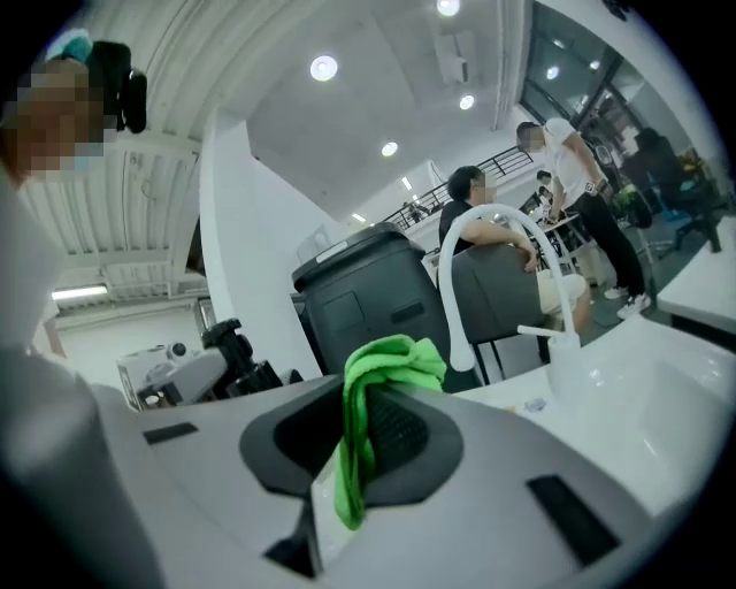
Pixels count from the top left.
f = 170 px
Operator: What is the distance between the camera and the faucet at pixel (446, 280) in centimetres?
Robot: 18.9 cm
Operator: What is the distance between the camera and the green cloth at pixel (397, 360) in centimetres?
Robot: 9.4 cm
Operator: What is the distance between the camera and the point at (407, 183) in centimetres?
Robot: 507.5 cm
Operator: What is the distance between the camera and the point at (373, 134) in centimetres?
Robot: 354.3 cm
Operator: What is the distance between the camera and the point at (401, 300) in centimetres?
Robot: 58.7 cm
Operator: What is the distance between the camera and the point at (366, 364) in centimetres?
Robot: 9.4 cm
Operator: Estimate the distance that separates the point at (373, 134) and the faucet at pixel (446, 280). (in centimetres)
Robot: 531.7 cm
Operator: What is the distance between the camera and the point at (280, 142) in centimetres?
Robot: 310.5 cm
